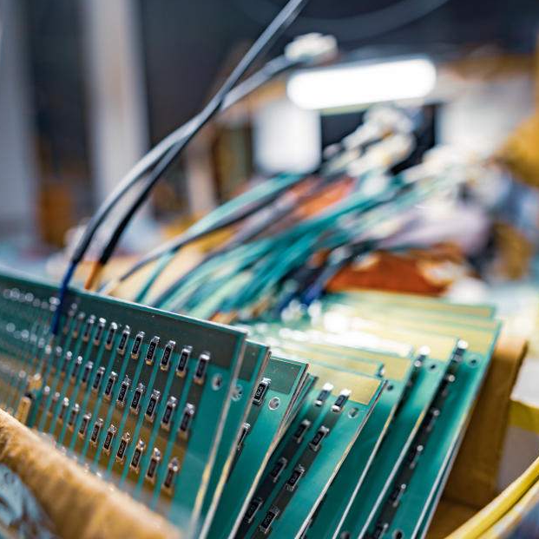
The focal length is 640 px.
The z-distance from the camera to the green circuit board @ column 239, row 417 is 205 mm.
